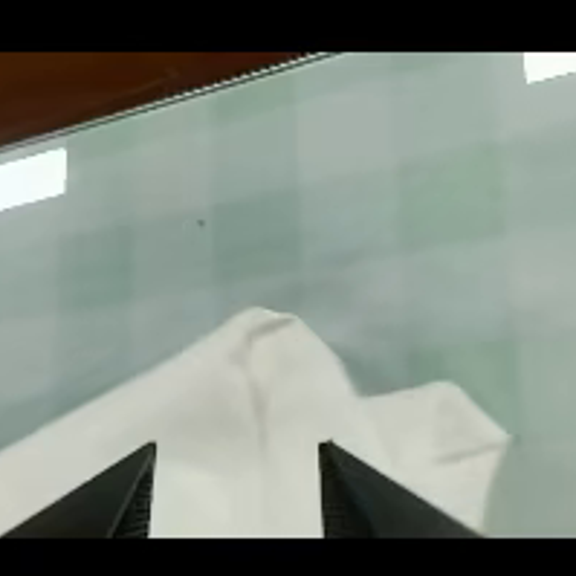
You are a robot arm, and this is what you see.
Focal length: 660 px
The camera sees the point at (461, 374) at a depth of 242 mm.
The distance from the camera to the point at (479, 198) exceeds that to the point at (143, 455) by 78 mm.
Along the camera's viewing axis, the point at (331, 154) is 280 mm out.
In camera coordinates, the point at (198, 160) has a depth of 298 mm.
